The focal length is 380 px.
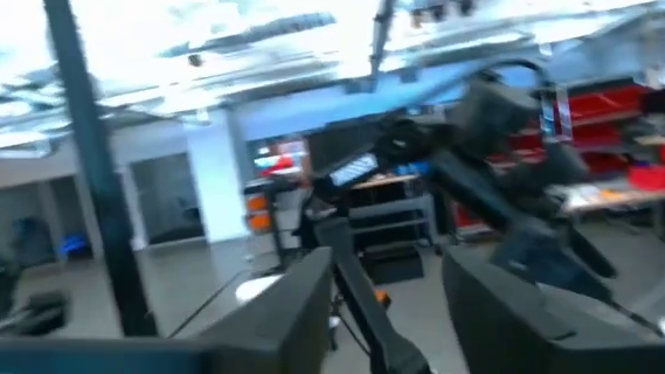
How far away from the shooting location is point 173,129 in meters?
5.322

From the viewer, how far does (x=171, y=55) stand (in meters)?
4.134

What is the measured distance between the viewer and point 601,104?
4078 millimetres

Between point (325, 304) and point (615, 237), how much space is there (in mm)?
4637

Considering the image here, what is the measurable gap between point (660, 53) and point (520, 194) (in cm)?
536.1

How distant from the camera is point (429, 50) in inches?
175.54

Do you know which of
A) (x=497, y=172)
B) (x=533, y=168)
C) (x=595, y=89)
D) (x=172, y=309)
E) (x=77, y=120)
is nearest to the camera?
(x=533, y=168)

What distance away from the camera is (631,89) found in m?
3.961

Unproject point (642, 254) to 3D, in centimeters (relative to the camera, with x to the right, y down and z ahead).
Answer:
(274.9, 59.5, 316.3)

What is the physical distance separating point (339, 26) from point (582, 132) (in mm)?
2983

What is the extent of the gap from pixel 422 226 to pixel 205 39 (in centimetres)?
303.0

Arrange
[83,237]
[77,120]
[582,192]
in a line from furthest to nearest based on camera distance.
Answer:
[83,237], [582,192], [77,120]

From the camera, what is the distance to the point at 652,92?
3813 millimetres

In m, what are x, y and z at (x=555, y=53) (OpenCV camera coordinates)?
(2.650, -1.587, 4.344)

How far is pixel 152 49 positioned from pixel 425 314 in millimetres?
3752

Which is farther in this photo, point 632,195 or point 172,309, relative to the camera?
point 172,309

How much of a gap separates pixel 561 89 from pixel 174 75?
4466 mm

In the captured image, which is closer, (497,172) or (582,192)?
(497,172)

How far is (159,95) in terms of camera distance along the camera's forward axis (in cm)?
478.8

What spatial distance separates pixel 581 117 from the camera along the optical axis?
4.139 metres

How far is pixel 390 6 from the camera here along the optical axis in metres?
3.267

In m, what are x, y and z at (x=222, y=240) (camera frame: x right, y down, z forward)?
(-1.570, 0.767, 5.467)

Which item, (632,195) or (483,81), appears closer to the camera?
(483,81)
